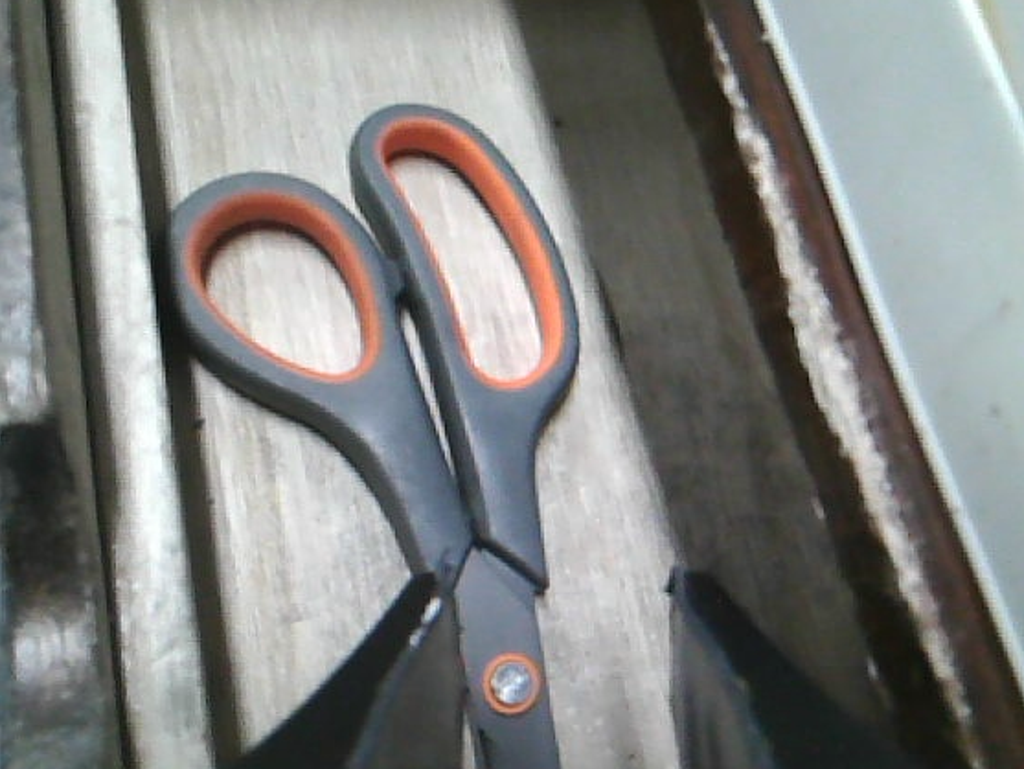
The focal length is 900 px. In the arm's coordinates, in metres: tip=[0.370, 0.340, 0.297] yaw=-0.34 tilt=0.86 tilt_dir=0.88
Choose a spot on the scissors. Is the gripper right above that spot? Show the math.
Scissors: pixel (464, 521)
Going straight down, the gripper lands at: (472, 687)
Error right in the picture ≈ -0.003 m
Error up in the picture ≈ 0.027 m
Picture right, in the arm's axes = (cos(yaw), sin(yaw)) = (cos(-0.34), sin(-0.34)) = (0.943, -0.333)
Picture up, in the arm's axes = (-sin(yaw), cos(yaw)) = (0.333, 0.943)
Move = error right · picture right + error up · picture up = -0.003 · (0.943, -0.333) + 0.027 · (0.333, 0.943) = (0.006, 0.026) m
Goal = tip + move = (0.370, 0.340) + (0.006, 0.026) = (0.376, 0.366) m
Distance to move = √(0.006² + 0.026²) = 0.027 m
Lined up (within 0.02 m)? 0.027 ≥ 0.02, so no
